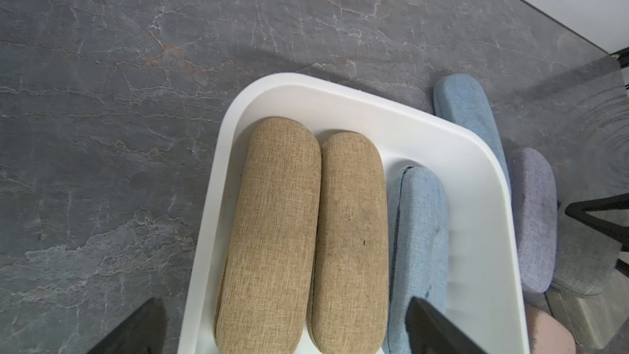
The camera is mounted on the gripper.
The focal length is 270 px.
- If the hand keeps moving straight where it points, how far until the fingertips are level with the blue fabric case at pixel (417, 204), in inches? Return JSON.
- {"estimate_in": 5.0}
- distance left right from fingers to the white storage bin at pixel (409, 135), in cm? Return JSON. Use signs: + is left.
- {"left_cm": -10.3}
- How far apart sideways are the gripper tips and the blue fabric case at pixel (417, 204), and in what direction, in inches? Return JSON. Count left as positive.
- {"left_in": -4.5}
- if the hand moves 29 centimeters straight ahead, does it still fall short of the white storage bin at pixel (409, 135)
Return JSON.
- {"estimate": false}
